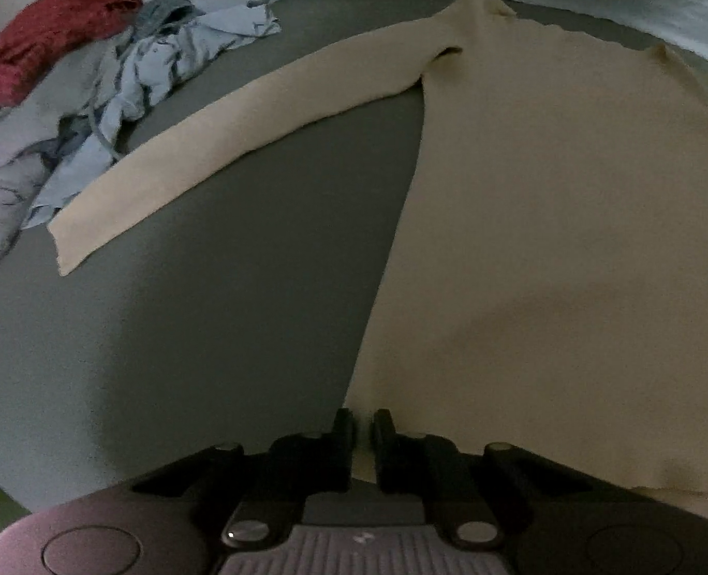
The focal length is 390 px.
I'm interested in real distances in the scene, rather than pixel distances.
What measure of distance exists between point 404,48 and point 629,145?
0.656 feet

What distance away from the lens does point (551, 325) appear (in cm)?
16.6

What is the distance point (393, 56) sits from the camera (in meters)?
0.287

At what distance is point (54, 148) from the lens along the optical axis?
32.1 cm

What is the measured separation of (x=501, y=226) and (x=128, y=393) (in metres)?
0.231

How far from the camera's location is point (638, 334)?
157mm

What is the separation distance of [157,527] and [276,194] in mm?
213

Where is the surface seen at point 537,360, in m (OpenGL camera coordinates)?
(0.085, -0.032, -0.162)

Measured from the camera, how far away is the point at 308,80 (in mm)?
282

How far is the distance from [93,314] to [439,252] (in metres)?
0.228

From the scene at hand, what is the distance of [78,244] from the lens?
10.09 inches

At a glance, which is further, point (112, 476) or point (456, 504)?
point (112, 476)

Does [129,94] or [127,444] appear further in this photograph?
[129,94]

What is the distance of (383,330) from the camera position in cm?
18.1

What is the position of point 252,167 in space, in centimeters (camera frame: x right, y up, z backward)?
(-7.1, 8.5, -25.8)

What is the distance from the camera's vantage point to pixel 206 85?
0.340 meters

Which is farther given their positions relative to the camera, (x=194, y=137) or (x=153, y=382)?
(x=194, y=137)

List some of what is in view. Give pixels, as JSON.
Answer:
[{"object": "red garment", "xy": [47, 39]}]
